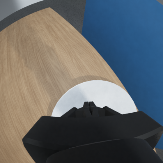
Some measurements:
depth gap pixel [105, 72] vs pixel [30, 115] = 70 mm
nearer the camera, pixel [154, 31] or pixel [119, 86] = pixel [119, 86]
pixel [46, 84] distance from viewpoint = 241 mm
